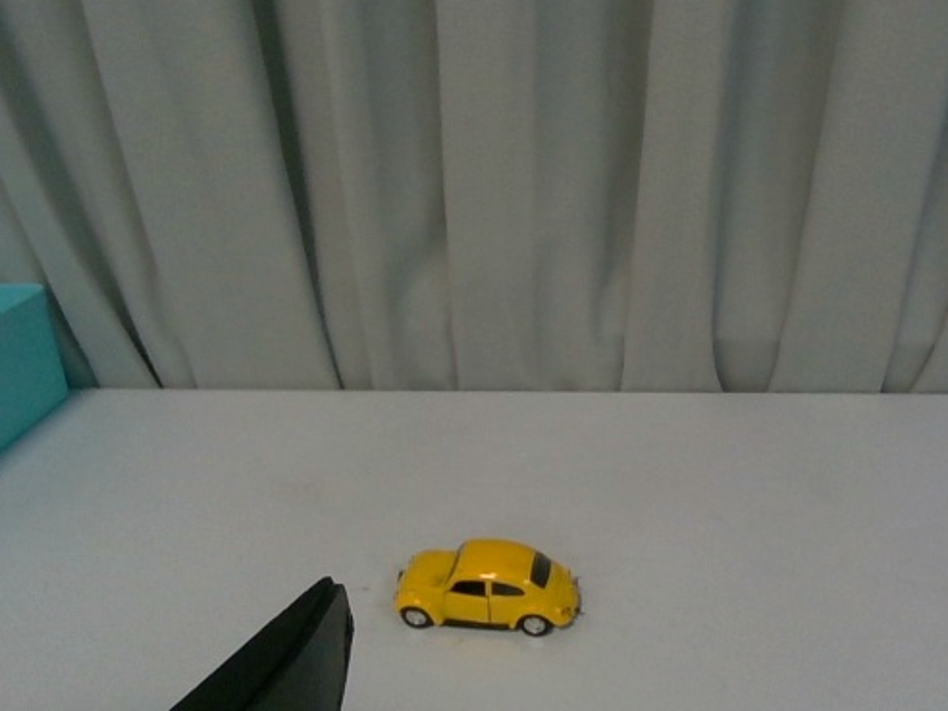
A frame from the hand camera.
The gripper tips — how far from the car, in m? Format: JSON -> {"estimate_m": 0.32}
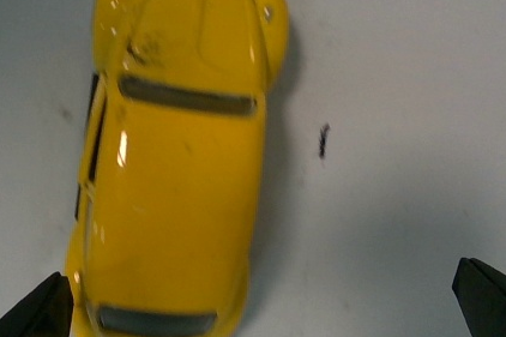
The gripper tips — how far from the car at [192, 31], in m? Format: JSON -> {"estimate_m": 0.05}
